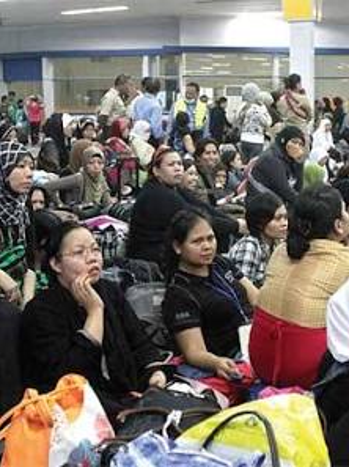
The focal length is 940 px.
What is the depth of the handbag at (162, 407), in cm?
320.9
